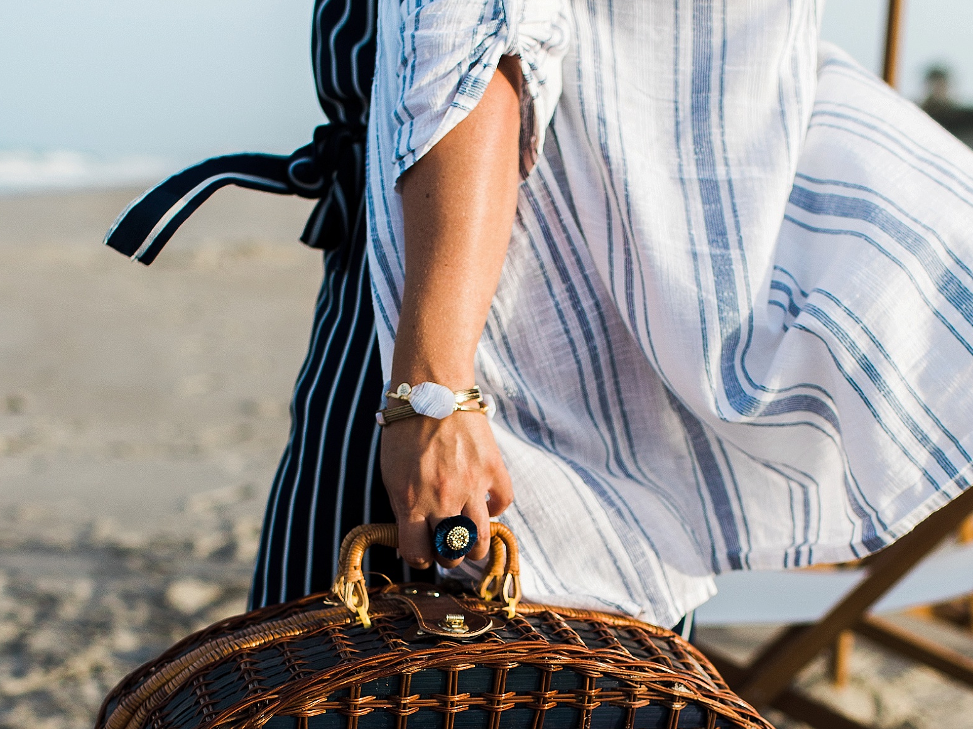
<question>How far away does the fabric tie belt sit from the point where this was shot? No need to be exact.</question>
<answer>128 centimetres.</answer>
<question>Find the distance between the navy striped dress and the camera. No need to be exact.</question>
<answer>About 125 centimetres.</answer>
